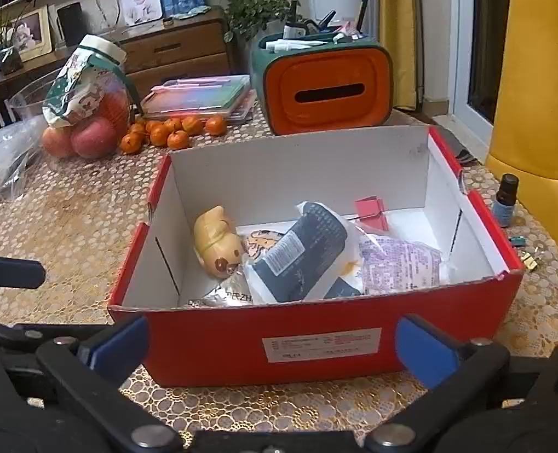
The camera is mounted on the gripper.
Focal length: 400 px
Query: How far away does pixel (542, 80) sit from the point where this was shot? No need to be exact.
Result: Close to 417 mm.
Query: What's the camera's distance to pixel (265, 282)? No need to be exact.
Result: The depth is 287 mm.
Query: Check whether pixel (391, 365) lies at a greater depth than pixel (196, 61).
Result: No
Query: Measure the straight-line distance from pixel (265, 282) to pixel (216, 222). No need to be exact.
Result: approx 134 mm
